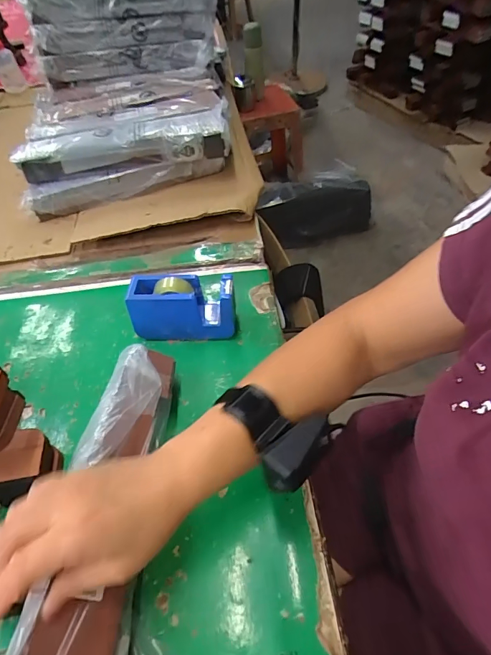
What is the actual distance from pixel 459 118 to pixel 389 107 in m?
0.43

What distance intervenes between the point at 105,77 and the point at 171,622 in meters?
0.93

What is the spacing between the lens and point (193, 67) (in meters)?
0.84

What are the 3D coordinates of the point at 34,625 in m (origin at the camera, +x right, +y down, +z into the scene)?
(-0.144, 0.203, 0.277)

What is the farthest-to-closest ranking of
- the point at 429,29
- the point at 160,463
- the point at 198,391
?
the point at 429,29 → the point at 198,391 → the point at 160,463

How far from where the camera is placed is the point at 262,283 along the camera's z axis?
23.23 inches

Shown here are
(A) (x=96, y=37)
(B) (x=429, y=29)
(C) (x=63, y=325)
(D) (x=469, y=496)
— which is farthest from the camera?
(B) (x=429, y=29)

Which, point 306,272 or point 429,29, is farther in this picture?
point 429,29

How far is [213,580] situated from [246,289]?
14.07 inches

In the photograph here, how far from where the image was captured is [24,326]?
560 millimetres

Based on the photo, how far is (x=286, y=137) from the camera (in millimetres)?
1924

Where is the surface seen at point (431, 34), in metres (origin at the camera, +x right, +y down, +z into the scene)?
(0.838, -1.322, 1.792)

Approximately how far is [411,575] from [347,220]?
137.3cm

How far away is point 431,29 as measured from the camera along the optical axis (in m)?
1.78

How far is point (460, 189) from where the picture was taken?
176.4 cm

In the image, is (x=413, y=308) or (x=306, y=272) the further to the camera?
(x=306, y=272)

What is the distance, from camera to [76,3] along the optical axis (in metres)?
0.71

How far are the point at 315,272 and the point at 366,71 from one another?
67.76 inches

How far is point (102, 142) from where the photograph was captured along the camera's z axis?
66.6cm

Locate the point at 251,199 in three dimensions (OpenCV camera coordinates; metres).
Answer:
(0.009, -0.216, 0.669)

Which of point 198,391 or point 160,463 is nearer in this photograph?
point 160,463

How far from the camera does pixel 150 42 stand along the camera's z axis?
809mm

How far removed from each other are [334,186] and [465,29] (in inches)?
35.95
